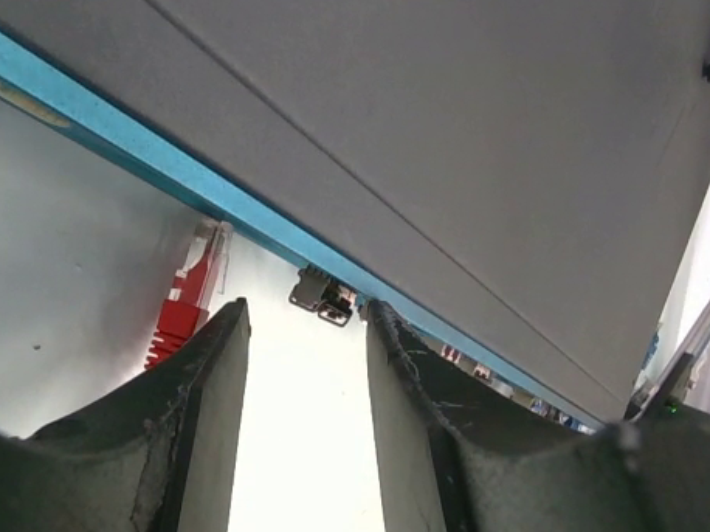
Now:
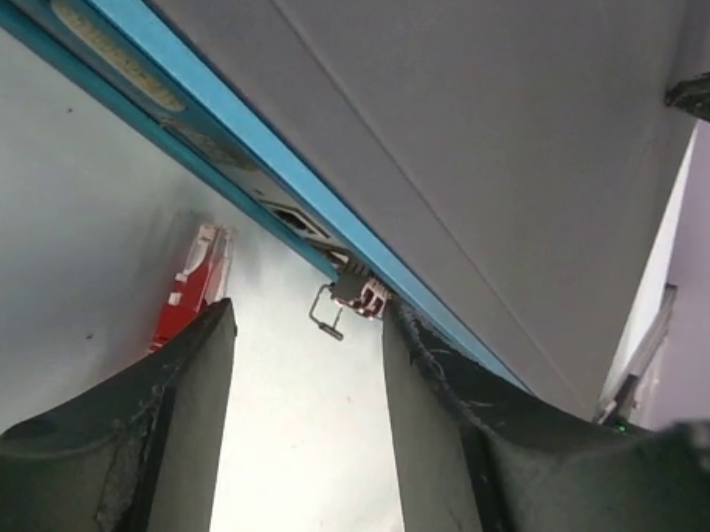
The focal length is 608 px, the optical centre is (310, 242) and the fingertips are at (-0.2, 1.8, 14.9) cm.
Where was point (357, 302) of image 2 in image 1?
[317, 306]
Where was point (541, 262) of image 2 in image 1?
[545, 251]
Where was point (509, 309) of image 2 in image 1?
[506, 303]
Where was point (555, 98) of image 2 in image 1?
[548, 77]
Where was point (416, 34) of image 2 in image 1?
[352, 23]
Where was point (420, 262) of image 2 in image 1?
[384, 265]
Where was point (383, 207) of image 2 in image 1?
[329, 210]
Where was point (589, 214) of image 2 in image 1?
[606, 195]
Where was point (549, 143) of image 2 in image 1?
[544, 126]
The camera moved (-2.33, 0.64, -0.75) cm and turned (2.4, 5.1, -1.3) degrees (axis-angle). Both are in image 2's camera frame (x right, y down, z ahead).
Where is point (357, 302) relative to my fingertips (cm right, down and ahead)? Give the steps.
Match in image 1: (317, 306)
Lens distortion: small
Without the rotation = (317, 306) rotated by (-2.4, -5.1, 1.3) degrees = (261, 332)
Shift in x = 261 - 357 = -96 px
Pixels from centre = 261 - 310 = -49 px
Depth = (focal length * move right - pixels from centre * move ahead) / shift = (608 * (-2.33) - (-49) * (-0.75)) / (-96) = (-1416.64 - 36.75) / (-96) = -1453.39 / (-96) = 15.1 cm
Right of the camera = (x - centre x) * depth / focal length = (357 - 310) * 15.1 / 608 = 1.2 cm
Down from the camera = (y - centre y) * depth / focal length = (302 - 242) * 15.1 / 608 = 1.5 cm
From the fingertips = (right, down, depth) - fingertips = (1.2, 1.5, 15.1) - (-0.2, 1.8, 14.9) = (1.4, -0.3, 0.2) cm
Between the fingers? yes
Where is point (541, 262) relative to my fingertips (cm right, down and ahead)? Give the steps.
Match in image 1: (545, 251)
Lens distortion: small
Without the rotation = (545, 251) rotated by (-2.4, -5.1, 1.3) degrees = (484, 280)
Shift in x = 484 - 541 = -57 px
Pixels from centre = 484 - 310 = 174 px
Depth = (focal length * move right - pixels from centre * move ahead) / shift = (608 * (-2.33) - 174 * (-0.75)) / (-57) = (-1416.64 - (-130.5)) / (-57) = -1286.14 / (-57) = 22.6 cm
Right of the camera = (x - centre x) * depth / focal length = (541 - 310) * 22.6 / 608 = 8.6 cm
Down from the camera = (y - centre y) * depth / focal length = (262 - 242) * 22.6 / 608 = 0.7 cm
From the fingertips = (right, down, depth) - fingertips = (8.6, 0.7, 22.6) - (-0.2, 1.8, 14.9) = (8.8, -1.1, 7.7) cm
Between the fingers? no
